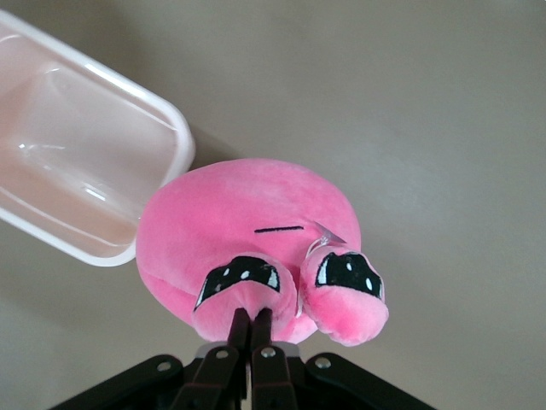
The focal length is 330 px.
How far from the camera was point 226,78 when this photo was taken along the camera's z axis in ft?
1.758

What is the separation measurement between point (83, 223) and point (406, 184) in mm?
514

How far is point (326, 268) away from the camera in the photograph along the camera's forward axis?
0.633 feet

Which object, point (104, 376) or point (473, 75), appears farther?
point (104, 376)

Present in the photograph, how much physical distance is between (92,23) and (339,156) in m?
0.456

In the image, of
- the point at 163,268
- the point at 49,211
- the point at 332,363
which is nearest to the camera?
the point at 332,363

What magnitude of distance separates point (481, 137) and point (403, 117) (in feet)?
0.436

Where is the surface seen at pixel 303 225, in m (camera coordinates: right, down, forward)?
(0.019, 0.013, 0.226)

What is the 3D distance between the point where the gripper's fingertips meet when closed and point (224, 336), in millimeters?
15

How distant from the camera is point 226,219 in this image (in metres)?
0.231

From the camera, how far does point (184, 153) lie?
0.410 m

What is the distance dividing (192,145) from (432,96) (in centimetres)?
39.3

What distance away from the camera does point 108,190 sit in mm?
556

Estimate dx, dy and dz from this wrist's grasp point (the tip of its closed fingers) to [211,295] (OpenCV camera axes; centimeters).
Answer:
(-2.2, -1.3, 0.8)

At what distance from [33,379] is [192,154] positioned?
536mm

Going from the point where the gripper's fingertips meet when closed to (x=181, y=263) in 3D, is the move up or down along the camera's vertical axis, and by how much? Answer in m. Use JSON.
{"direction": "up", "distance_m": 0.021}

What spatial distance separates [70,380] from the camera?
2.025 ft

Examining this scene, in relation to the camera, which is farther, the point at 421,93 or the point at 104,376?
the point at 104,376

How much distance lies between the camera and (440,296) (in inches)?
22.69

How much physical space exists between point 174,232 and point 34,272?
51.7 centimetres

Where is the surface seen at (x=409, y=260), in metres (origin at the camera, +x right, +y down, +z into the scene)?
(0.233, 0.093, 0.569)

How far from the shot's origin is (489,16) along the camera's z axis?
20.13 inches

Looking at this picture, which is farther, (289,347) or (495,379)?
(495,379)

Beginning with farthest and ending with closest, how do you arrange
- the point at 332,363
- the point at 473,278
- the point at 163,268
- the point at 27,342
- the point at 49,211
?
the point at 27,342 → the point at 473,278 → the point at 49,211 → the point at 163,268 → the point at 332,363

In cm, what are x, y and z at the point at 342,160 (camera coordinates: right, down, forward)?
(11.2, -7.7, 54.9)

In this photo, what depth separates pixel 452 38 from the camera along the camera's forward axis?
0.518 m

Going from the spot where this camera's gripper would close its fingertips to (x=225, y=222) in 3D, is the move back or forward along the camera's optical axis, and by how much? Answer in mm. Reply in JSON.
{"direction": "forward", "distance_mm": 67}
